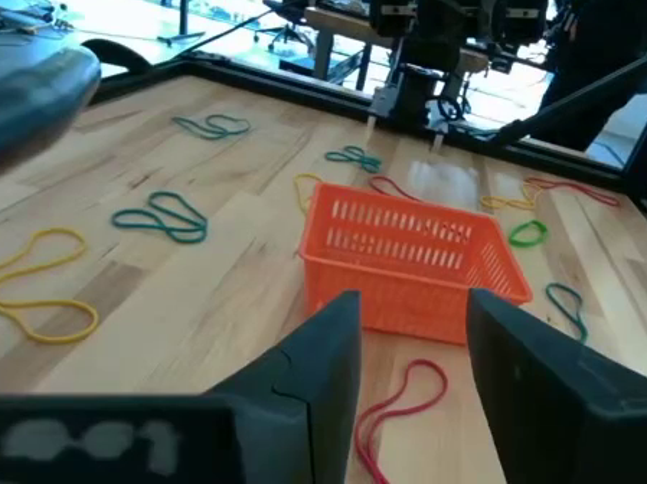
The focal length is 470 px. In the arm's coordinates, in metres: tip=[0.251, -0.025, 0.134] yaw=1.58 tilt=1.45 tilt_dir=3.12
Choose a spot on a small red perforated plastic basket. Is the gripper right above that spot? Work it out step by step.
Small red perforated plastic basket: pixel (399, 248)
Where the gripper would land: below the picture
Error right in the picture ≈ 0.039 m
Error up in the picture ≈ 0.259 m
Picture right, in the arm's axes = (cos(yaw), sin(yaw)) = (cos(1.58), sin(1.58)) = (-0.009, 1.000)
Picture up, in the arm's axes = (-sin(yaw), cos(yaw)) = (-1.000, -0.009)
Move = error right × picture right + error up × picture up = 0.039 × (-0.009, 1.000) + 0.259 × (-1.000, -0.009) = (-0.259, 0.037) m
Target = tip + move = (0.251, -0.025) + (-0.259, 0.037) = (-0.008, 0.012) m
Distance to move = √((-0.259)² + 0.037²) = 0.262 m
Lined up (within 0.02 m)? 0.262 ≥ 0.02, so no
